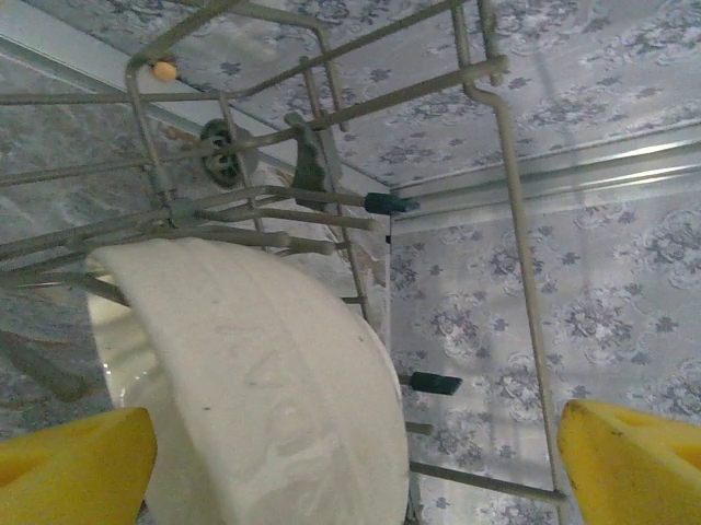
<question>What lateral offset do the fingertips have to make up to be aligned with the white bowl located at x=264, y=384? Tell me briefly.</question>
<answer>Approximately 1.6 cm left.</answer>
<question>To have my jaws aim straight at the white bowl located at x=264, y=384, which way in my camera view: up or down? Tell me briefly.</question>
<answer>Up, in the image.</answer>
